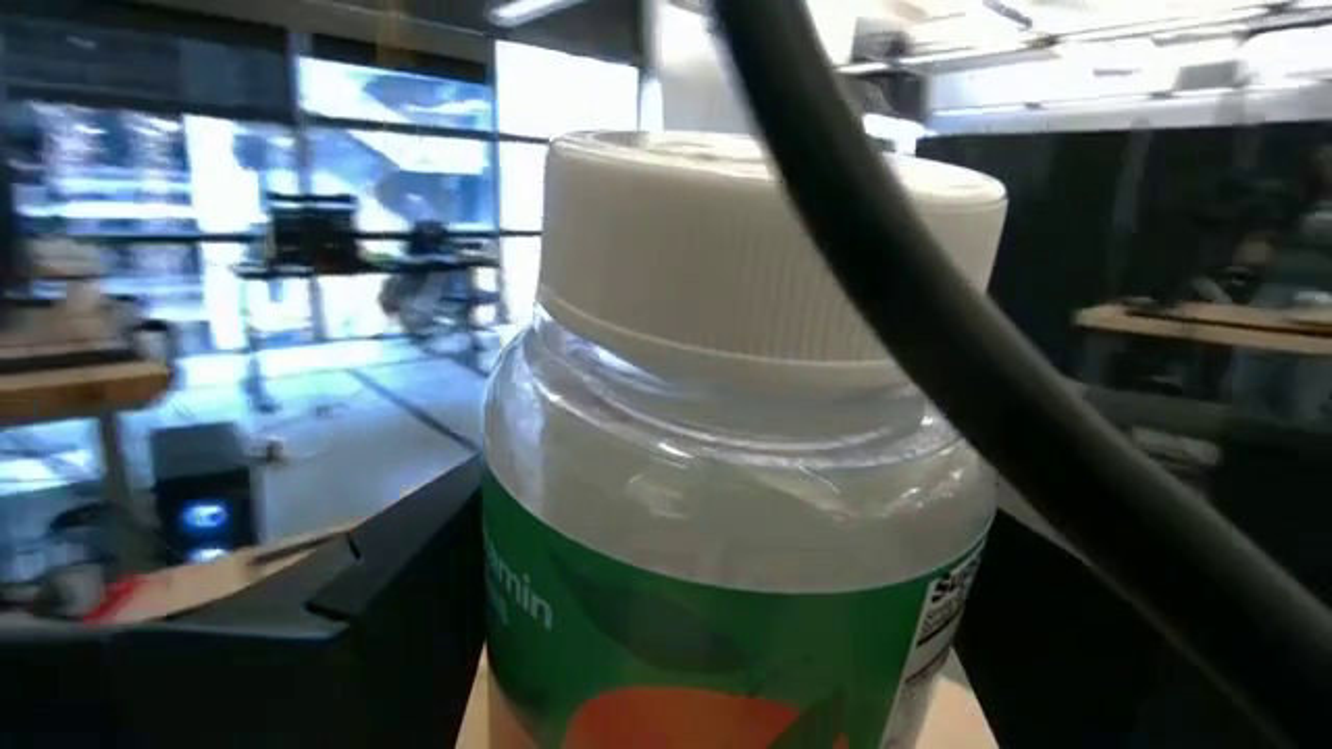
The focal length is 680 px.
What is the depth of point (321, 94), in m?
4.159
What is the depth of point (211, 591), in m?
0.547
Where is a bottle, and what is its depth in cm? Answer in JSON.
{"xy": [737, 502], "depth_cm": 5.8}
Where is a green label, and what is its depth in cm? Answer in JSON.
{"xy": [646, 658], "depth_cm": 6.2}
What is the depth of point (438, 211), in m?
4.681
